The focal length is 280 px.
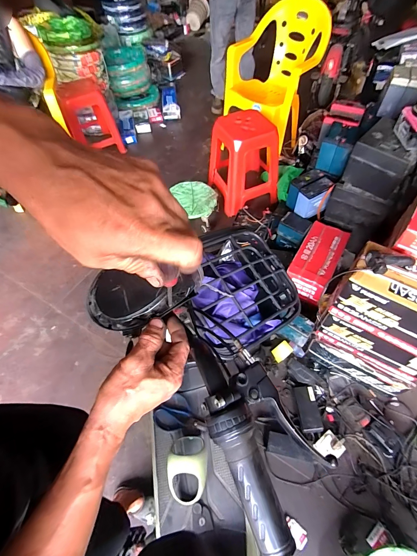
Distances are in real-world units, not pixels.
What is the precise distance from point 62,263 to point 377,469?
5.928 ft

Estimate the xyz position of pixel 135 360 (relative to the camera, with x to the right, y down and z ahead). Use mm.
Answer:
(-75, 87, 296)

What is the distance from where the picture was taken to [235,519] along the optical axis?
0.707m

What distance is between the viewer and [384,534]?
0.865m

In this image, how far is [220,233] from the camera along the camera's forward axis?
0.757 meters

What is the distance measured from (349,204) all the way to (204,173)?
1.057 m

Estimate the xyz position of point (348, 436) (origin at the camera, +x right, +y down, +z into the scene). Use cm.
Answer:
(53.8, 60.7, 102.0)

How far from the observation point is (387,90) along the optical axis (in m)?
1.275

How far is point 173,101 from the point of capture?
2.521 meters

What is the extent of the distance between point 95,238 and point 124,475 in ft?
3.851

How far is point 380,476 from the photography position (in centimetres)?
94.9

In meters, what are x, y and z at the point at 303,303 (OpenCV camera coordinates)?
(0.471, 0.129, 1.349)

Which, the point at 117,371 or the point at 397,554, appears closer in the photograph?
the point at 117,371

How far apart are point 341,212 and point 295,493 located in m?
1.243

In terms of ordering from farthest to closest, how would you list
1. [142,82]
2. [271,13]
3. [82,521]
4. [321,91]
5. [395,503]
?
1. [142,82]
2. [321,91]
3. [271,13]
4. [395,503]
5. [82,521]

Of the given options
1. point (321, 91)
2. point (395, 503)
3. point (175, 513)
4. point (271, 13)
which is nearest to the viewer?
point (175, 513)

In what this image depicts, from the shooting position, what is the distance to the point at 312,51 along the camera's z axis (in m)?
1.685

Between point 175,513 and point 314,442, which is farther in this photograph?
point 314,442

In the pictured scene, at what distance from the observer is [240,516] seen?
710mm

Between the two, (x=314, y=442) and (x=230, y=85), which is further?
(x=230, y=85)

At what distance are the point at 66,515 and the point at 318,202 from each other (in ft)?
4.864

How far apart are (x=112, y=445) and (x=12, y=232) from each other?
189.3 cm

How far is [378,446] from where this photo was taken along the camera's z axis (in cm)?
100.1
